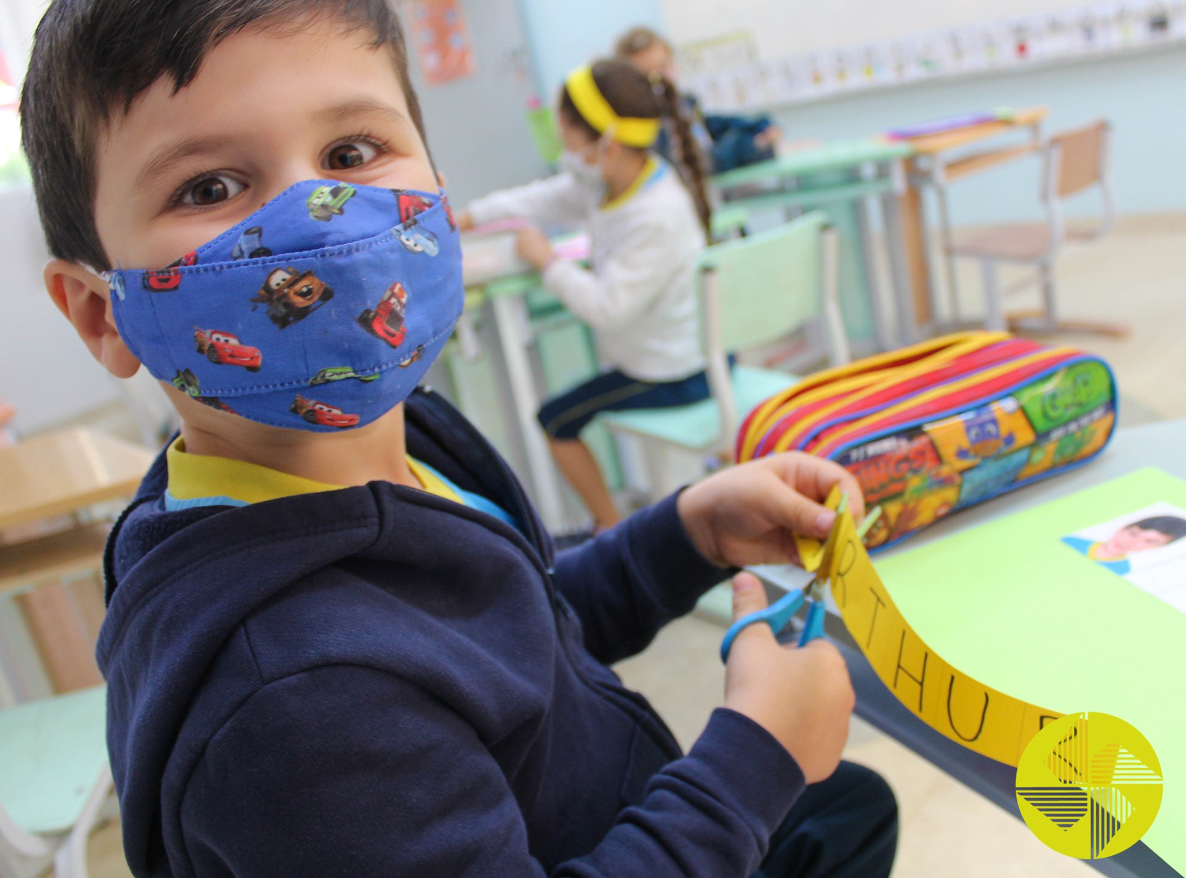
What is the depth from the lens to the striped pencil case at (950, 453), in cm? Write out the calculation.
Edges: (737, 457), (1116, 393)
Physical size across the line of sight ≈ 31.6 cm
Size in the image = √((1116 − 737)² + (457 − 393)²) = 384 px
Focal length ≈ 950 px
Distance from the camera = focal length × physical size ÷ size in the image = 950 × 31.6 ÷ 384 = 78.2 cm
